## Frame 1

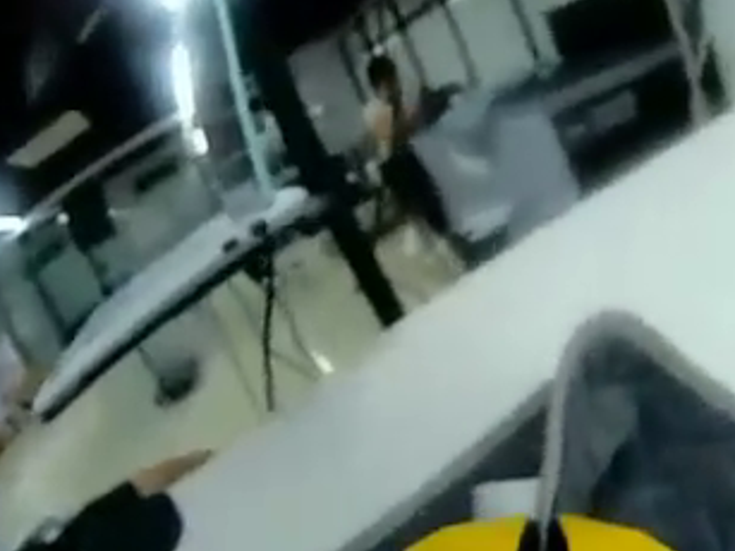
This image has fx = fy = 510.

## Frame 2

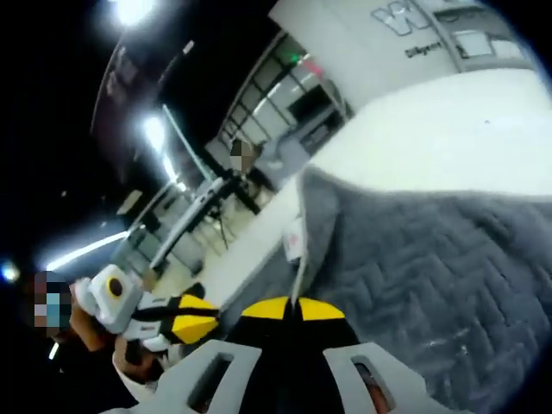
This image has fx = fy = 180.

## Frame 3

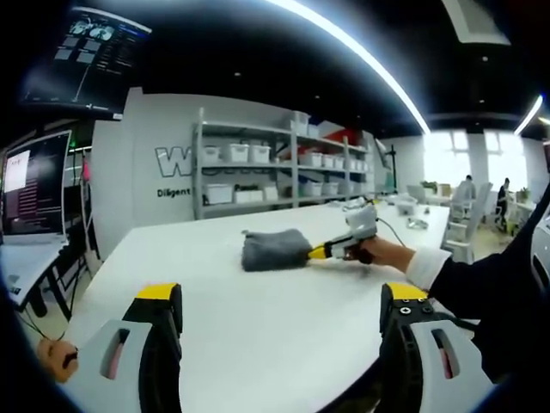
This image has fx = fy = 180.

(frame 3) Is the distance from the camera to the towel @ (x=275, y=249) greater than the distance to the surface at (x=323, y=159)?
Nope.
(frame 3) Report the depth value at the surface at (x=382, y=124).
14.3 ft.
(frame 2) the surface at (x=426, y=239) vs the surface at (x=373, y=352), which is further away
The surface at (x=426, y=239).
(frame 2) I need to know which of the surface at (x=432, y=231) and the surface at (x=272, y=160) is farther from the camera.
The surface at (x=272, y=160).
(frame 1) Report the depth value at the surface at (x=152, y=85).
13.4 ft.
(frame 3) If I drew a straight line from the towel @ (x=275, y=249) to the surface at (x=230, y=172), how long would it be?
8.9 ft.
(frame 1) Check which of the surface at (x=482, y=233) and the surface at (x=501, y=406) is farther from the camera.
The surface at (x=482, y=233).
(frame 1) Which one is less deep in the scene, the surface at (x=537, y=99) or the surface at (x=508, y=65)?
The surface at (x=537, y=99).
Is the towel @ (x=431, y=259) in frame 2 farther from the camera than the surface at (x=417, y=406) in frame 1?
Nope.
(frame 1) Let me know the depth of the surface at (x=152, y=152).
13.6 ft.
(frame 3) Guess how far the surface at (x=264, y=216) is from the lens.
4.1 ft.
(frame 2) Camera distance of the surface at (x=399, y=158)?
0.8 ft.
